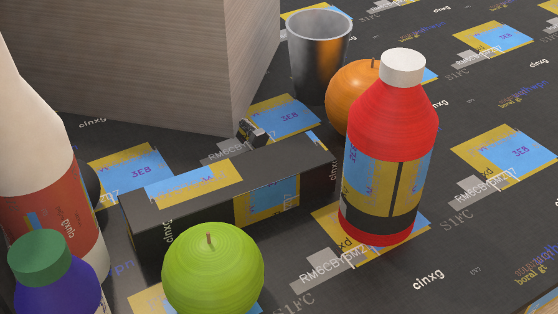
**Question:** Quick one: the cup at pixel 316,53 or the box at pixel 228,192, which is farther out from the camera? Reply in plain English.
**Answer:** Of the box at pixel 228,192 and the cup at pixel 316,53, the more remote from the camera is the cup.

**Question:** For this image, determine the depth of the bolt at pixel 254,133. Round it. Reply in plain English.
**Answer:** From where the picture was taken, the bolt at pixel 254,133 is about 52 cm away.

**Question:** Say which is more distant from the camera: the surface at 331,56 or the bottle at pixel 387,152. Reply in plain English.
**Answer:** Between the surface at 331,56 and the bottle at pixel 387,152, the object deeper in the scene is the surface at 331,56.

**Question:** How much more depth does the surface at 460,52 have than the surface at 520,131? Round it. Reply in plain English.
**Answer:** Relative to the camera, the surface at 460,52 is deeper than the surface at 520,131 by 12 cm.

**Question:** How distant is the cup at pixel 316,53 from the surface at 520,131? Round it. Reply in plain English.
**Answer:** Measured in 3D, the distance from the surface at 520,131 to the cup at pixel 316,53 is 23 cm.

